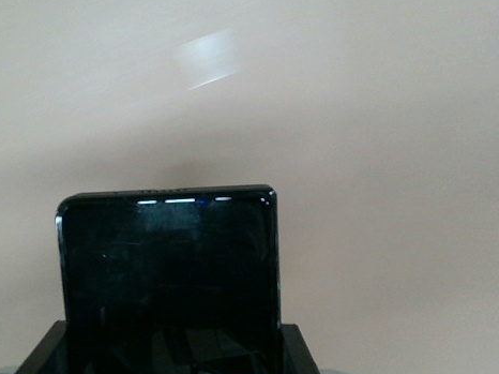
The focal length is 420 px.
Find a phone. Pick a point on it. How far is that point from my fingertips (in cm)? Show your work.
Where the fingertips would meet: pixel (176, 338), depth ~ 16.4 cm
Phone: pixel (171, 279), depth ~ 13.2 cm
Forward = object depth - fingertip depth = 13.2 - 16.4 = -3.2 cm
Right of the fingertips ~ 0.1 cm
Down from the fingertips ~ -3.1 cm
Straight-line distance = sqrt(forward**2 + right**2 + down**2) = sqrt((-3.2)**2 + 0.1**2 + (-3.1)**2) = 4.5 cm
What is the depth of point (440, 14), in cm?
29.8
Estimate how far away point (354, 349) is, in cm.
35.4
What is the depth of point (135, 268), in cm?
13.2
